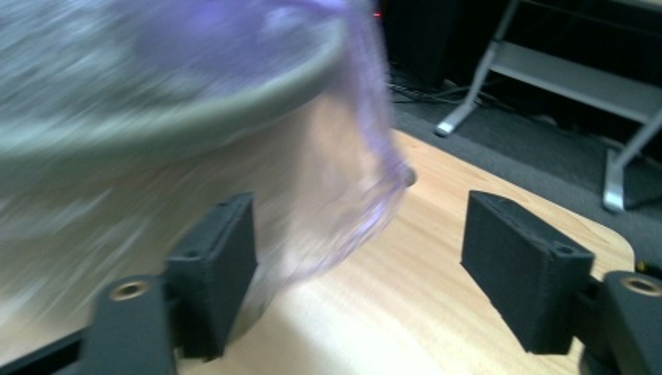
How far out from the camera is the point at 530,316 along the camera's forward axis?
0.240ft

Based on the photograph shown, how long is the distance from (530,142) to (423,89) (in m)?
0.623

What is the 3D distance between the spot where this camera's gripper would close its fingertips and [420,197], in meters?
0.273

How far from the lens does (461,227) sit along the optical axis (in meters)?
0.346

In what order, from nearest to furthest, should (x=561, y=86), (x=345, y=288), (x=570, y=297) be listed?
1. (x=570, y=297)
2. (x=345, y=288)
3. (x=561, y=86)

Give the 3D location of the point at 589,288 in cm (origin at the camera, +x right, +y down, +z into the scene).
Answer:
(5.3, 2.0, 6.8)

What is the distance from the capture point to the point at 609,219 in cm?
136.0

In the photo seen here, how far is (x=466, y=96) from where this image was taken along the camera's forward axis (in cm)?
193.2

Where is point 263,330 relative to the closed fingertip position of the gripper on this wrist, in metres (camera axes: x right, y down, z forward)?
(-0.058, 0.098, 0.134)

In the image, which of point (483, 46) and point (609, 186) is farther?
point (483, 46)

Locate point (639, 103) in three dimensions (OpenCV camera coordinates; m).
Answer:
(1.361, -0.368, 1.486)

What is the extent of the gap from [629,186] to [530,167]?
0.441 meters

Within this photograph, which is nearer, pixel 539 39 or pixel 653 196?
pixel 653 196

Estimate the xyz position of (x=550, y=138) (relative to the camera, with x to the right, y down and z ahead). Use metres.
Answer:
(1.153, -0.258, 1.767)

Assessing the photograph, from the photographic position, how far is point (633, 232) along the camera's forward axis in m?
1.324

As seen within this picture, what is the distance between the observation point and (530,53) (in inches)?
64.77

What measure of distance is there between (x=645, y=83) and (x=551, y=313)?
2.000 metres

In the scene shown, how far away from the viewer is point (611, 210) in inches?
54.78

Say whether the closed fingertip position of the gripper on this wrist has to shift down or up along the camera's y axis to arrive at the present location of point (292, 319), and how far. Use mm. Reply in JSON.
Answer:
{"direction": "down", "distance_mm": 93}

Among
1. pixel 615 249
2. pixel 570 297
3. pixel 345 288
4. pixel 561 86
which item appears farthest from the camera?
pixel 561 86

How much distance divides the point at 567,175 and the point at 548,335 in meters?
1.806

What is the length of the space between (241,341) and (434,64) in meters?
1.683

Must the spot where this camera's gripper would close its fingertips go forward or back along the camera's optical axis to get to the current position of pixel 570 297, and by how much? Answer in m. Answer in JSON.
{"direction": "back", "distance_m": 0.044}

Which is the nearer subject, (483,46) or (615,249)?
(615,249)

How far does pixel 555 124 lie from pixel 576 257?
219.2 centimetres

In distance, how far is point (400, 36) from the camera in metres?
1.860

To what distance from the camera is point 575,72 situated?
158.4 cm
